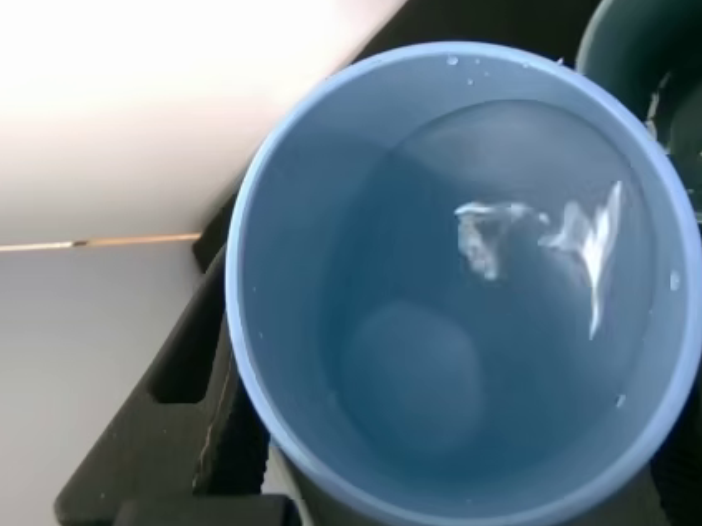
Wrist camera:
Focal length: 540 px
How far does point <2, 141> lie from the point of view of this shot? ~28.2 centimetres
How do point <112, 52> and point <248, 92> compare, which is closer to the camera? Point <112, 52>
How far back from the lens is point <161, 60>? ~27.5 centimetres
